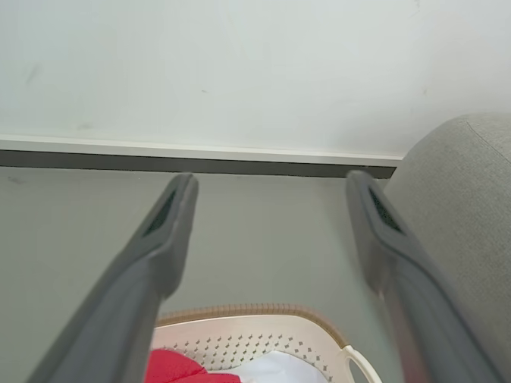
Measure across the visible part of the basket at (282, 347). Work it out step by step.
True size ≈ 22.4 cm
Endpoints: (171, 313), (379, 377)
Size in pixels = √((379 - 171)² + (377 - 313)²) = 218 px
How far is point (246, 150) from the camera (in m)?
0.795
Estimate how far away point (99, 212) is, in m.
0.656
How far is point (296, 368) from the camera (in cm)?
45.7
